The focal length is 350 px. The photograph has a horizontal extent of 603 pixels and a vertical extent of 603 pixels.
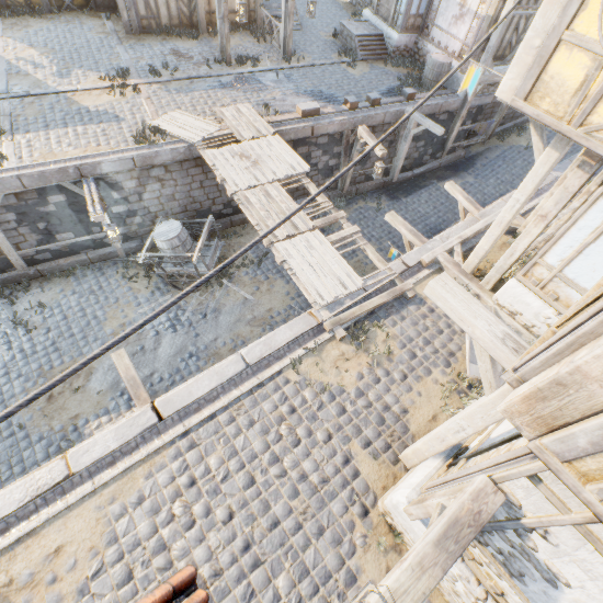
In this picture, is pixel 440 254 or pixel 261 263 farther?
pixel 261 263

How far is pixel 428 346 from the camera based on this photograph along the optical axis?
7547 mm

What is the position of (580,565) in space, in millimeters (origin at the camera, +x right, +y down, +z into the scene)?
(2359, 2226, 2960)

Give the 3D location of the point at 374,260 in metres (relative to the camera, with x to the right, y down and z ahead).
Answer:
(1.82, -1.03, 8.69)

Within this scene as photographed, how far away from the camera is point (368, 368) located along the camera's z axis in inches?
281

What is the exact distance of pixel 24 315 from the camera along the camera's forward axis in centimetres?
1071

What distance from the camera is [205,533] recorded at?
535 centimetres

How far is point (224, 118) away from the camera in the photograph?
11.4 metres

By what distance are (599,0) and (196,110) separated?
11.0 m

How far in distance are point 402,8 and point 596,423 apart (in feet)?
61.5

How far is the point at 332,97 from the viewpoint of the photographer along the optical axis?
13536 mm

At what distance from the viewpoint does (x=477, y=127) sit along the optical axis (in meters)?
15.9

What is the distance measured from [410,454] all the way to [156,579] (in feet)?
13.6

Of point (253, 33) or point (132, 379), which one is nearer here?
point (132, 379)

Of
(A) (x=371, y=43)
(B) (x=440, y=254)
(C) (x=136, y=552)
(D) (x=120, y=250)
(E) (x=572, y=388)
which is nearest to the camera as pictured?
(E) (x=572, y=388)

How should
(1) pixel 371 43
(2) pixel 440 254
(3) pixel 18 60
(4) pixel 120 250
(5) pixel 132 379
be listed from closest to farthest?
1. (5) pixel 132 379
2. (2) pixel 440 254
3. (4) pixel 120 250
4. (3) pixel 18 60
5. (1) pixel 371 43

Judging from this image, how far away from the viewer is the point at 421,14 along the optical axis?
15.0 meters

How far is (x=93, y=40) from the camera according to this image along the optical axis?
47.0ft

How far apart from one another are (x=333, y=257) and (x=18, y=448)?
896 cm

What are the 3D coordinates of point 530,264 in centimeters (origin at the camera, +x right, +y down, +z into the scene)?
(473, -76, 717)

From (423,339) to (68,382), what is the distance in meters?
9.35

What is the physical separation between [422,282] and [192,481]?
21.2 feet
